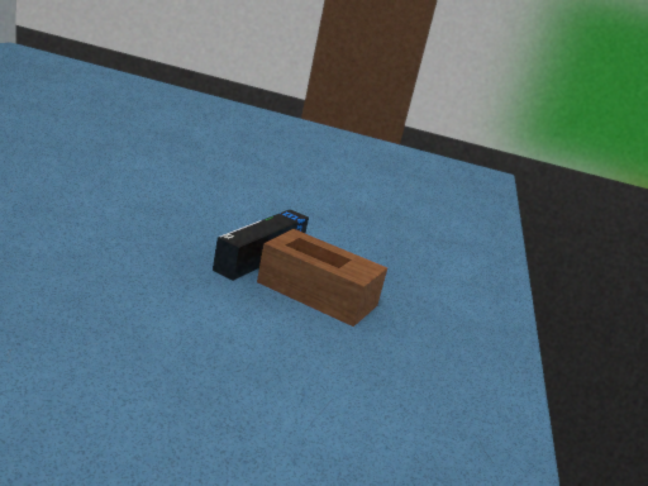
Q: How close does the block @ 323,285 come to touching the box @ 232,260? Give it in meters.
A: 0.009 metres
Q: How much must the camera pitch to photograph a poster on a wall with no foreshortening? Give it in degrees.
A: 23°
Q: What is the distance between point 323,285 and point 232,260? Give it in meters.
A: 0.064 metres
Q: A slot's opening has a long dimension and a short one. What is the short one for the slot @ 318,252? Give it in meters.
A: 0.019 metres
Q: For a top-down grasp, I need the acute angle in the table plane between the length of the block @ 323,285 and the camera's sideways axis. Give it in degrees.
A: 29°
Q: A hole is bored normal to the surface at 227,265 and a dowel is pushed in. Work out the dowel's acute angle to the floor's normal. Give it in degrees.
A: 90°
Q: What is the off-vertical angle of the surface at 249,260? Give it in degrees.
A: 0°
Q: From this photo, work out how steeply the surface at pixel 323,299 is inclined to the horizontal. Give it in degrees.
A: 90°
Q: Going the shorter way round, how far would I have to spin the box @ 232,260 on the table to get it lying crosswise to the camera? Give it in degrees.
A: 59°
